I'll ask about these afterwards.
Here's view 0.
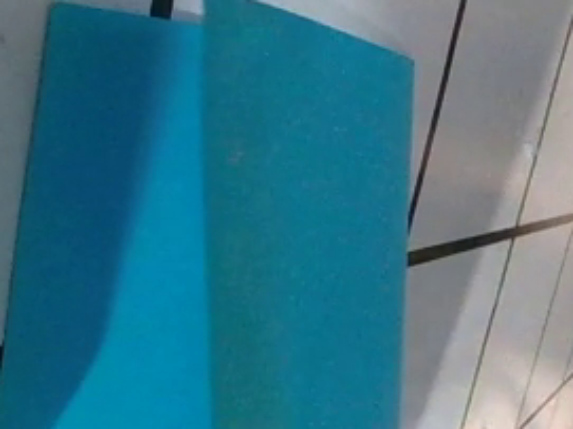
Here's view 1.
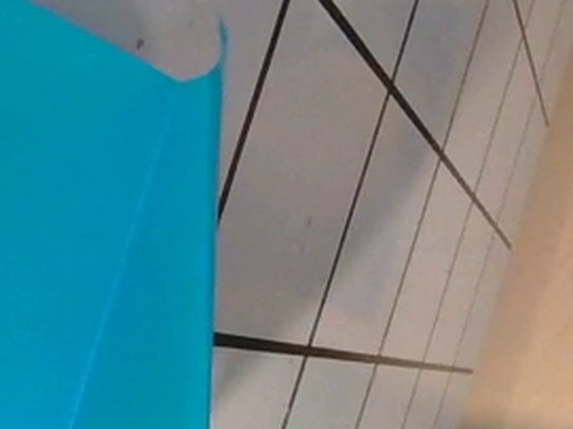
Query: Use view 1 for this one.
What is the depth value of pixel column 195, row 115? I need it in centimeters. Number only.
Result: 17.4
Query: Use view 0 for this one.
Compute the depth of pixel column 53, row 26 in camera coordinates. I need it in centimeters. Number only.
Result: 8.1
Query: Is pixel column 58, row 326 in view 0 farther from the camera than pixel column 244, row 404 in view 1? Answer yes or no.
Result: no
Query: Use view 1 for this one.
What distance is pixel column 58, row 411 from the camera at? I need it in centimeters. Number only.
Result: 16.2
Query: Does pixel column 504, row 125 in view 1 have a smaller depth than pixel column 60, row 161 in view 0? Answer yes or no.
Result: no
